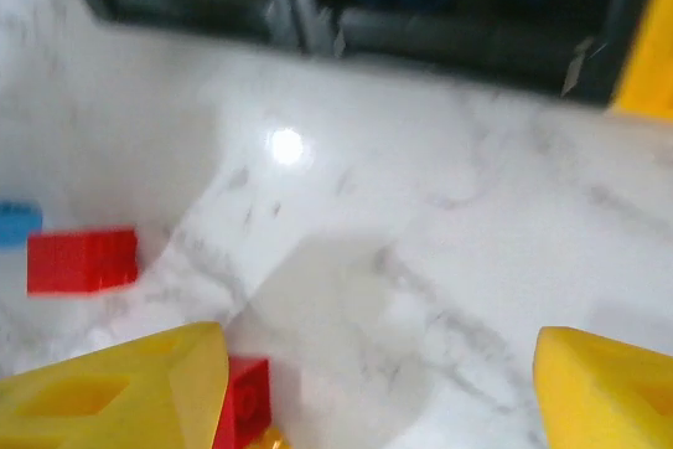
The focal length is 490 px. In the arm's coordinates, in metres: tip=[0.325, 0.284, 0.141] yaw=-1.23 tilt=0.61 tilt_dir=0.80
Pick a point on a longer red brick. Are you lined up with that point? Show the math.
Longer red brick: at (83, 261)
Where the gripper would land if lowered vertically: (467, 276)
Error right in the image ≈ -0.179 m
Error up in the image ≈ 0.003 m
Image right, in the arm's axes = (cos(yaw), sin(yaw)) = (cos(-1.23), sin(-1.23)) = (0.334, -0.942)
Image up, in the arm's axes = (-sin(yaw), cos(yaw)) = (0.942, 0.334)
Move = error right × image right + error up × image up = -0.179 × (0.334, -0.942) + 0.003 × (0.942, 0.334) = (-0.057, 0.170) m
New position = tip + move = (0.325, 0.284) + (-0.057, 0.170) = (0.268, 0.454) m
Distance to move = √((-0.057)² + 0.170²) = 0.179 m
Lined up (within 0.02 m)? 0.179 ≥ 0.02, so no
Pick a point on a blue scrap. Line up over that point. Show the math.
Blue scrap: at (6, 223)
Where the gripper would land if lowered vertically: (467, 276)
Error right in the image ≈ -0.246 m
Error up in the image ≈ 0.021 m
Image right, in the arm's axes = (cos(yaw), sin(yaw)) = (cos(-1.23), sin(-1.23)) = (0.334, -0.942)
Image up, in the arm's axes = (-sin(yaw), cos(yaw)) = (0.942, 0.334)
Move = error right × image right + error up × image up = -0.246 × (0.334, -0.942) + 0.021 × (0.942, 0.334) = (-0.062, 0.239) m
New position = tip + move = (0.325, 0.284) + (-0.062, 0.239) = (0.263, 0.523) m
Distance to move = √((-0.062)² + 0.239²) = 0.247 m
Lined up before the move (within 0.02 m)? 0.247 ≥ 0.02, so no
